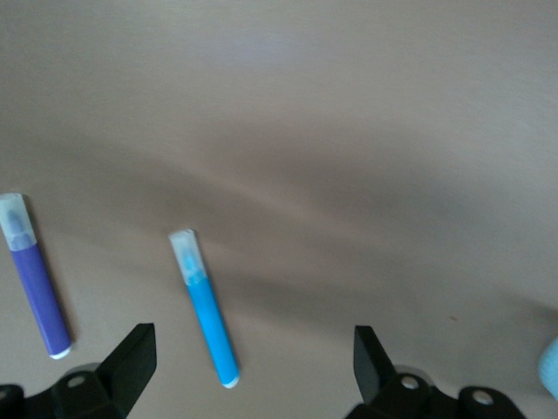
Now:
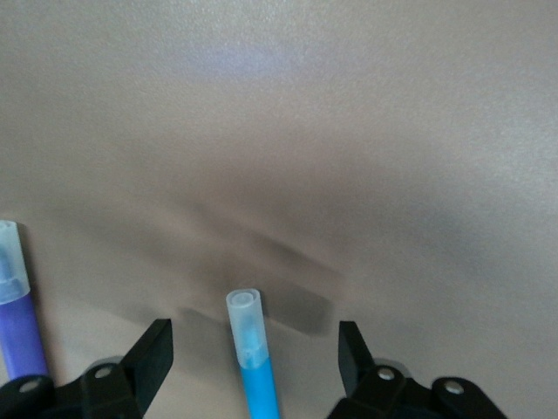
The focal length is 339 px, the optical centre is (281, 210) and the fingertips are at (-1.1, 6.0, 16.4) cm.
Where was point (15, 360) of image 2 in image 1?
[32, 291]
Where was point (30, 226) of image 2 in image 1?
[32, 196]
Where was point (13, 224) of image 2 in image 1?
[19, 195]
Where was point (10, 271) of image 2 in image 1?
[20, 228]
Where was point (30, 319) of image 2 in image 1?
[39, 263]
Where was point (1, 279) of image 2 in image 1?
[14, 233]
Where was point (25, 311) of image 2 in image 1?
[35, 256]
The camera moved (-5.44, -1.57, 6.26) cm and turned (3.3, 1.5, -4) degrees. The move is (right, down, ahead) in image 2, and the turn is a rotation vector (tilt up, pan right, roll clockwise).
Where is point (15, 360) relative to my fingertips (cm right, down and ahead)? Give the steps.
Same point in image 1: (32, 291)
Lens distortion: small
With the camera's turn undone = (32, 291) rotated by (-3.3, -1.5, 4) degrees = (8, 295)
Parallax in y = 295 - 360 = -65 px
Pixels from centre = 295 - 210 = 85 px
Depth = (focal length × move down - pixels from centre × move ahead) / parallax = (339 × (-1.57) - 85 × 6.26) / (-65) = (-532.23 - 532.1) / (-65) = -1064.33 / (-65) = 16.4 cm
Right of the camera = (x - centre x) × depth / focal length = (15 - 281) × 16.4 / 339 = -12.9 cm
Down from the camera = (y - centre y) × depth / focal length = (360 - 210) × 16.4 / 339 = 7.3 cm
Offset = (right, down, depth) - fingertips = (-12.9, 7.3, 16.4) - (-1.1, 6.0, 16.4) = (-11.8, 1.3, 0.0) cm
Is that point where the fingertips would close? no
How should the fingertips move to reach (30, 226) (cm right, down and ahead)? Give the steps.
Same point in image 1: (32, 196)
Lens distortion: small
With the camera's turn undone = (32, 196) rotated by (-3.3, -1.5, 4) degrees = (20, 197)
Parallax in y = 197 - 226 = -29 px
Pixels from centre = 197 - 210 = -13 px
Depth = (focal length × move down - pixels from centre × move ahead) / parallax = (339 × (-1.57) - (-13) × 6.26) / (-29) = (-532.23 - (-81.38)) / (-29) = -450.85 / (-29) = 15.5 cm
Right of the camera ≈ -11.6 cm
Down from the camera ≈ 0.7 cm
Offset = (right, down, depth) - fingertips = (-11.6, 0.7, 15.5) - (-1.1, 6.0, 16.4) = (-10.5, -5.3, -0.9) cm
Is that point where the fingertips would close? no
